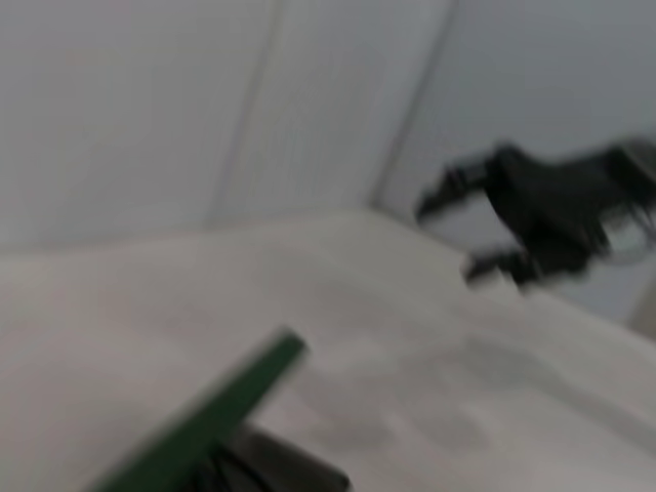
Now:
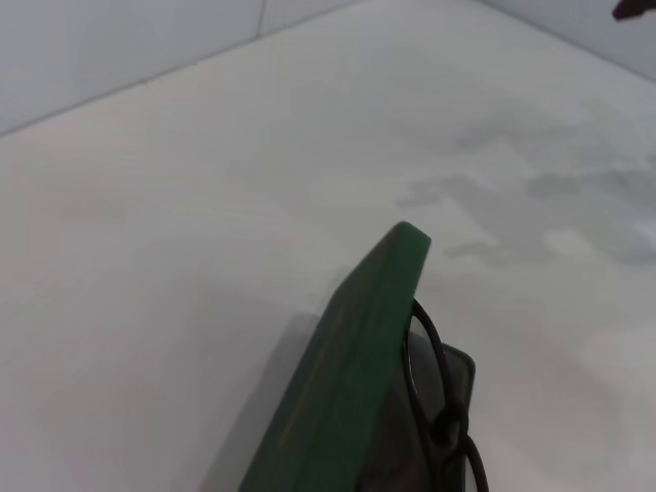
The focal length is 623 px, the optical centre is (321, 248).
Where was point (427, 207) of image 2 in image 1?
[336, 358]
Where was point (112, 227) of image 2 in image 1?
[24, 332]
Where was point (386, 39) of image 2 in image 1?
[324, 235]
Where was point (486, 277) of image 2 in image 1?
[383, 419]
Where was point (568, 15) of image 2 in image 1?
[488, 236]
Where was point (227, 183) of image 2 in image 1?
[146, 315]
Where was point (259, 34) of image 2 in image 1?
[208, 216]
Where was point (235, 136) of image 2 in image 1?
[165, 282]
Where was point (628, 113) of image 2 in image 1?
[540, 315]
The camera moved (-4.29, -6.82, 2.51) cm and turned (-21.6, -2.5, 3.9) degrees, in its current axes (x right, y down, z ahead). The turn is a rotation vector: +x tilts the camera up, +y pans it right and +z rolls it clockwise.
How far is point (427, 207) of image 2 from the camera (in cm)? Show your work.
Match in image 1: (336, 358)
Lens distortion: small
Corrected for the turn = (336, 358) rotated by (21.6, 2.5, -3.9) degrees = (363, 118)
Disparity in y = 118 - 207 = -89 px
Pixels from centre = 118 - 248 = -130 px
Depth = (focal length * move down - pixels from centre * move ahead) / disparity = (623 * (-6.82) - (-130) * 2.51) / (-89) = (-4248.86 - (-326.3)) / (-89) = -3922.56 / (-89) = 44.1 cm
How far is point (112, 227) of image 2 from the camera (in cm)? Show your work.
Match in image 1: (24, 332)
Lens distortion: small
Corrected for the turn = (24, 332) rotated by (21.6, 2.5, -3.9) degrees = (51, 114)
Disparity in y = 114 - 227 = -113 px
Pixels from centre = 114 - 248 = -134 px
Depth = (focal length * move down - pixels from centre * move ahead) / disparity = (623 * (-6.82) - (-134) * 2.51) / (-113) = (-4248.86 - (-336.34)) / (-113) = -3912.52 / (-113) = 34.6 cm
